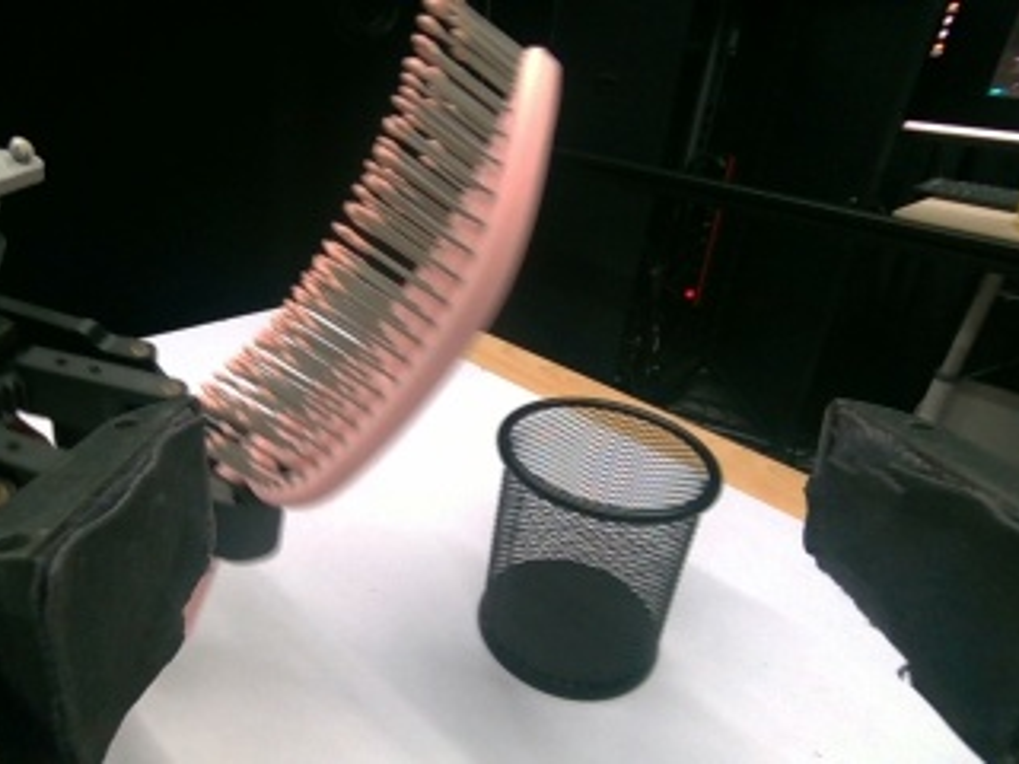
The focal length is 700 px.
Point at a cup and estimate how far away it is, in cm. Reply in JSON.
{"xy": [597, 539], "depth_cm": 25.2}
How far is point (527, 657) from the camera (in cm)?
29.0
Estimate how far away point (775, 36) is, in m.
1.753
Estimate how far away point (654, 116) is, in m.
1.453
